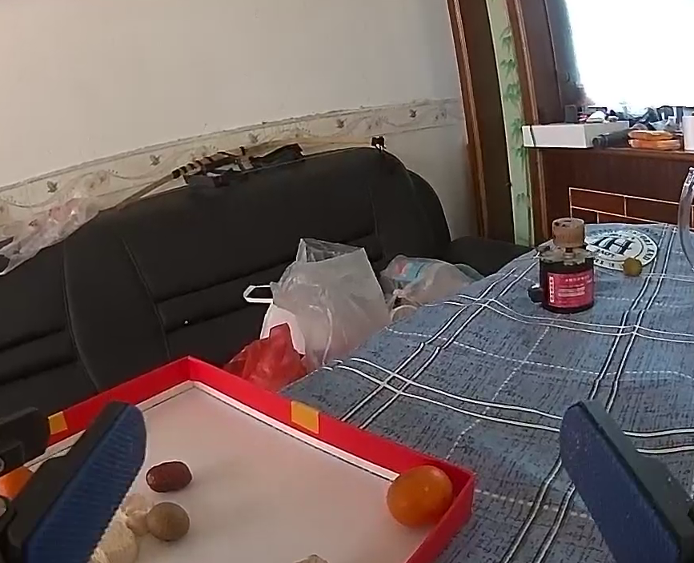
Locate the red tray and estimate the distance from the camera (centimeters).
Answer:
(439, 527), 20.6 centimeters

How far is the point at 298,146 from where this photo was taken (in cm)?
132.6

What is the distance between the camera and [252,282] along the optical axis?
1116 millimetres

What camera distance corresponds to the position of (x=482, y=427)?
0.31 metres

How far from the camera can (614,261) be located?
531 millimetres

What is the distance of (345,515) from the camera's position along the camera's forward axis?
0.24 m

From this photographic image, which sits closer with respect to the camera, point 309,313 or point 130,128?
point 309,313

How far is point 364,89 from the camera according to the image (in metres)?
1.50

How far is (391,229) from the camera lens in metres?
1.32

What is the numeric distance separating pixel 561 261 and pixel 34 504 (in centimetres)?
45.9

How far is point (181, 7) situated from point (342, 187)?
686 millimetres

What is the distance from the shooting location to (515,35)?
1184 mm

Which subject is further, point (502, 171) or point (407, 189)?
point (502, 171)

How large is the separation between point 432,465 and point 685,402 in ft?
0.63

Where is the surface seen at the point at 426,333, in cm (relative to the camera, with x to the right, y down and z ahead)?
(7.2, 4.7, 44.4)

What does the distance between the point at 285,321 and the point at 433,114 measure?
3.566 ft

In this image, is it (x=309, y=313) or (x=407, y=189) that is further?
(x=407, y=189)

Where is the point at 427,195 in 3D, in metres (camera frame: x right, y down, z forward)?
(0.232, -0.249, 1.404)
